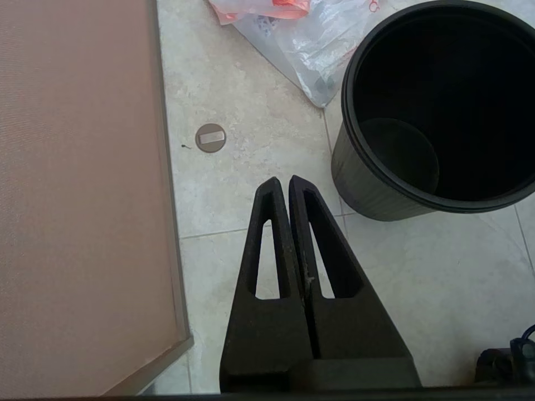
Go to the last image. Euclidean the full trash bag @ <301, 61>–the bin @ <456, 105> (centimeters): 28.3
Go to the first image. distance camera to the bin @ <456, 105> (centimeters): 57.6
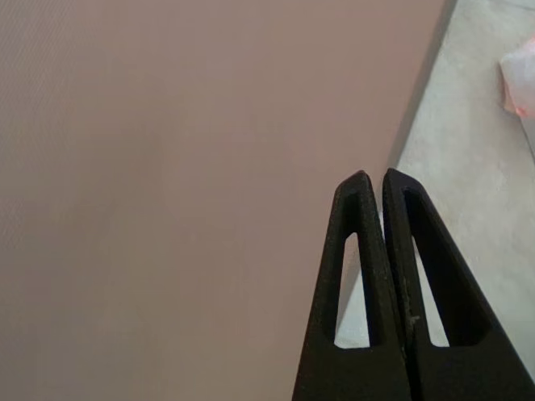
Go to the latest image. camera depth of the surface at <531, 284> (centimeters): 72.0
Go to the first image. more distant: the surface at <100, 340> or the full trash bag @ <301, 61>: full trash bag @ <301, 61>
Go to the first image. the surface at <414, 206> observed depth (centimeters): 41.8
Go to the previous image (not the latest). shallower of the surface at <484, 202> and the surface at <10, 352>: surface at <10, 352>
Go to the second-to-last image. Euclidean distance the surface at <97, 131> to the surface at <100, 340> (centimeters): 22.3
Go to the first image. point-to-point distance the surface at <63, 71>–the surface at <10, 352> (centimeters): 26.1
